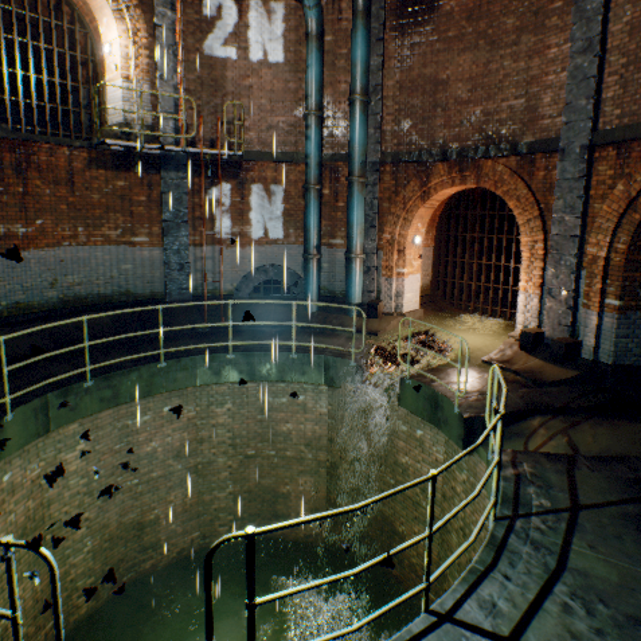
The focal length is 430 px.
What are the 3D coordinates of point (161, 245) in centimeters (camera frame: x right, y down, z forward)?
(-441, -217, 1224)

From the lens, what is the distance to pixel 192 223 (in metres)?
12.4

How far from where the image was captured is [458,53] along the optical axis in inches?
396

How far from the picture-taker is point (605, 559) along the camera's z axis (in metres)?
4.17

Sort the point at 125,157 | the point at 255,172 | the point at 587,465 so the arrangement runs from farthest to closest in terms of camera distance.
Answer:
the point at 255,172 → the point at 125,157 → the point at 587,465

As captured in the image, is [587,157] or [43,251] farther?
[43,251]

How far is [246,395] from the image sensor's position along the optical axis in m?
10.7

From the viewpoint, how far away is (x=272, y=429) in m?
11.0

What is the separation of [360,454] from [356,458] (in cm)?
17

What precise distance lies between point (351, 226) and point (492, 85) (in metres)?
5.00

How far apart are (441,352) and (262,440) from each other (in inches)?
195

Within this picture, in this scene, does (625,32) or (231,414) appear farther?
(231,414)

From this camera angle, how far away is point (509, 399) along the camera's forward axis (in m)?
7.73

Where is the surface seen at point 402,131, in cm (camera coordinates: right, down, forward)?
(228, -527, 1132)

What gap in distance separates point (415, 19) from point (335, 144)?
3833 mm

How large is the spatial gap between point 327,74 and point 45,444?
1104 cm

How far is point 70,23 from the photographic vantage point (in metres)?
12.9

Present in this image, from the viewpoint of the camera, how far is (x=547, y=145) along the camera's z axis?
877cm

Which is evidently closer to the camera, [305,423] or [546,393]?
[546,393]

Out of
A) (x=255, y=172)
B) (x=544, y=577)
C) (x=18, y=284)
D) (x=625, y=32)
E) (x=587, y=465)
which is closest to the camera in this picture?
(x=544, y=577)

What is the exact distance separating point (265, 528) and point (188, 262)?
418 inches

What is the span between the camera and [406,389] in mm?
8758

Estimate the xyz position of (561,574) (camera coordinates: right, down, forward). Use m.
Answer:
(2.20, 2.29, 4.02)
